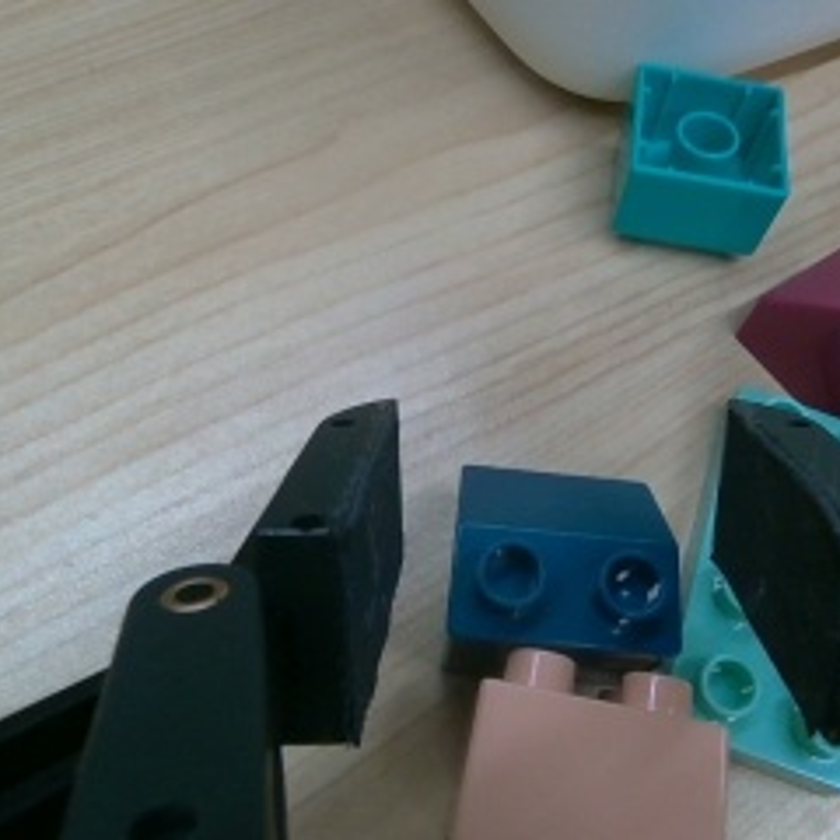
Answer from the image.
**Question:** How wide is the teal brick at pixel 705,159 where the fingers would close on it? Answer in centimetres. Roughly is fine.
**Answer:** 3 centimetres.

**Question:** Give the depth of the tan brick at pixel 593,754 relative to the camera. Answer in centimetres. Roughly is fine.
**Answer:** 9 centimetres.

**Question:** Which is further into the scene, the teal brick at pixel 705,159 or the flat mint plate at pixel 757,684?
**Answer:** The teal brick.

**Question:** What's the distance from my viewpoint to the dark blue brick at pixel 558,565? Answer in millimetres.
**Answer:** 105 millimetres.

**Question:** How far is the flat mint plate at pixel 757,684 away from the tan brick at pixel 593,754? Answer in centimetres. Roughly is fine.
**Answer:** 4 centimetres.

